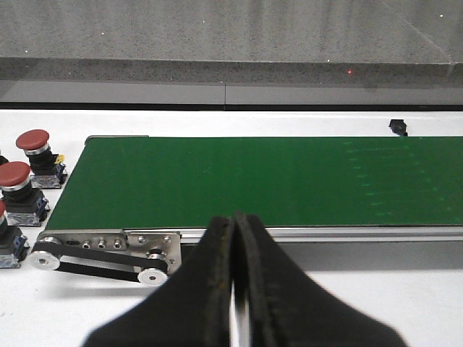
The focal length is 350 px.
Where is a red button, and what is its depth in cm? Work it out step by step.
Pixel: (31, 140)
Edge pixels: (17, 139), (48, 139)
Span in pixels = 48 − 17 = 31 px
Real span ≈ 3.6 cm
Depth = focal length × real span / span in pixels = 350 × 3.6 / 31 = 40.6 cm
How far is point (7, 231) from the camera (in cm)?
36.8
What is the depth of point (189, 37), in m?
0.660
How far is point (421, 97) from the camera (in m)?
0.641
